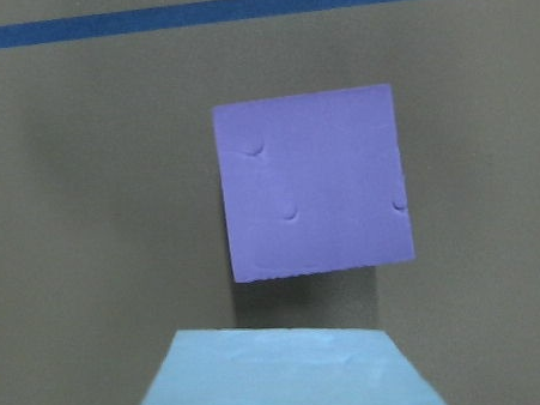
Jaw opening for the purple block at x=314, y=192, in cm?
Looks like 6.0 cm.
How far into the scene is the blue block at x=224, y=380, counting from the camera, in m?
Its depth is about 0.122 m.
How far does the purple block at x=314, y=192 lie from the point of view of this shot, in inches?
Somewhere near 7.3 in.
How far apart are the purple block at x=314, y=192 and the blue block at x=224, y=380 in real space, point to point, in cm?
Around 7.9 cm, point to point.
